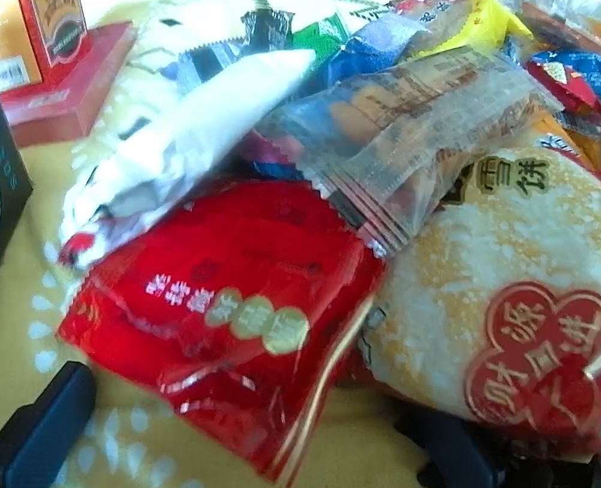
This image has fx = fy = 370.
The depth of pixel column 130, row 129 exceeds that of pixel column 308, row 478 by 90 mm.
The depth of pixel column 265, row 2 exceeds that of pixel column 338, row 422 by 263 mm.
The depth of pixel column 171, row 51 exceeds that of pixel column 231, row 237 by 142 mm.
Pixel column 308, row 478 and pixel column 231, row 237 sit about 66 mm from each other.
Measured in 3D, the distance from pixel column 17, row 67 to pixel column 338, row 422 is 251 mm.
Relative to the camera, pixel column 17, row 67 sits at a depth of 158 mm.
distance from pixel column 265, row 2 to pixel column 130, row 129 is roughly 288 mm
